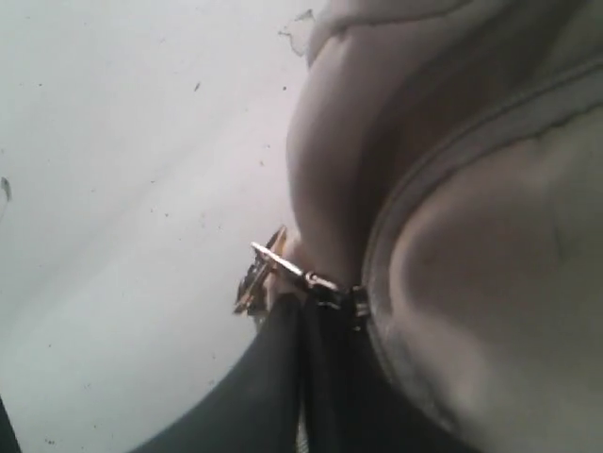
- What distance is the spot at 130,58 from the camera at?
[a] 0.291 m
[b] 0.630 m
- a
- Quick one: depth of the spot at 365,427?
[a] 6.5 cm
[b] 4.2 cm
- a
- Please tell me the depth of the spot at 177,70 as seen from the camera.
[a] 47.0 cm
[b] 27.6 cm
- b
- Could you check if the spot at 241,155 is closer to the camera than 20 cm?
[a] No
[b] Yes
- a
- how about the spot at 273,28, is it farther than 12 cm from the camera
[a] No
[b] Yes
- b
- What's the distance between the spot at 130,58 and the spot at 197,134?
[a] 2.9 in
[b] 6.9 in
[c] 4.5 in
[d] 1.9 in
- a
